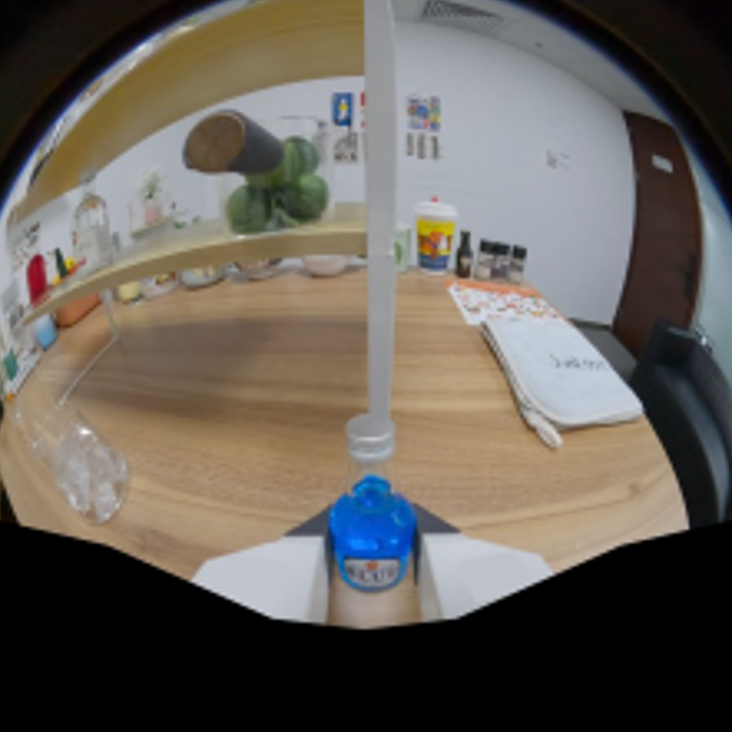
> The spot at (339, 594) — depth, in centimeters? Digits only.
12.6
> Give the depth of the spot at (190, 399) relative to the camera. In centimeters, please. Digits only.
26.0
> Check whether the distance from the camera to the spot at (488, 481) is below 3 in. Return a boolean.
False
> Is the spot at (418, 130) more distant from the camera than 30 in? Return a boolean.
True
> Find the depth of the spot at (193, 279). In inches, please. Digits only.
20.8
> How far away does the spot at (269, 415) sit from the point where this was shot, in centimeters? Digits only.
24.5
